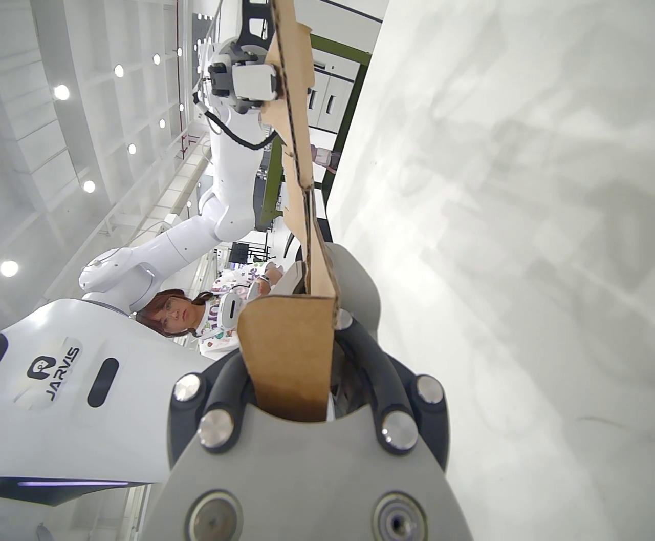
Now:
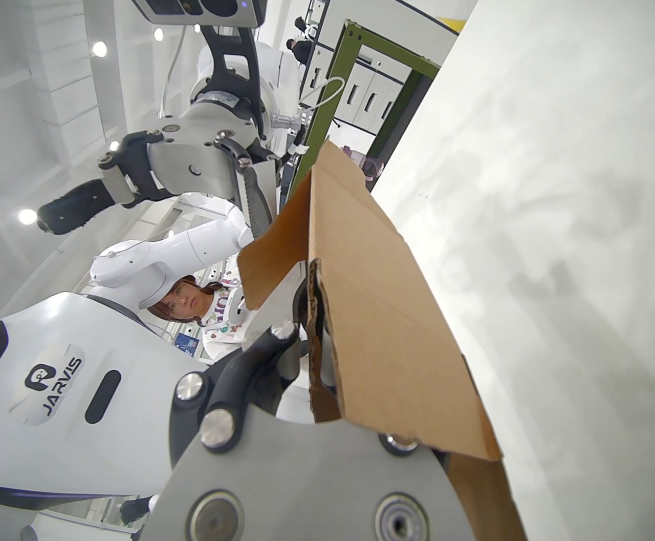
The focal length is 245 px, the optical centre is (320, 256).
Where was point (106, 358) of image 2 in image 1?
[103, 346]
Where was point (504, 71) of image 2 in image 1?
[416, 39]
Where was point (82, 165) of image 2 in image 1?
[59, 209]
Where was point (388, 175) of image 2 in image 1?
[346, 156]
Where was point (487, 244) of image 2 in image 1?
[422, 180]
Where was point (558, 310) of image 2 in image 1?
[475, 207]
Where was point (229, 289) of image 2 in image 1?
[219, 296]
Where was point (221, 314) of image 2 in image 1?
[214, 322]
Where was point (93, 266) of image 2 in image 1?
[81, 277]
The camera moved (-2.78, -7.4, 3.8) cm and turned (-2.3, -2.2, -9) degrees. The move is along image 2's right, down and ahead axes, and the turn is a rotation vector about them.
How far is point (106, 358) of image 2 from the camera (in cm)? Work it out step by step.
In image 1: (103, 346)
Lens distortion: too large to triangulate
Estimated depth ~ 32.6 cm
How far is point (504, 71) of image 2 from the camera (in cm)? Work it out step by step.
In image 1: (416, 39)
Lens distortion: too large to triangulate
Estimated depth ~ 27.9 cm
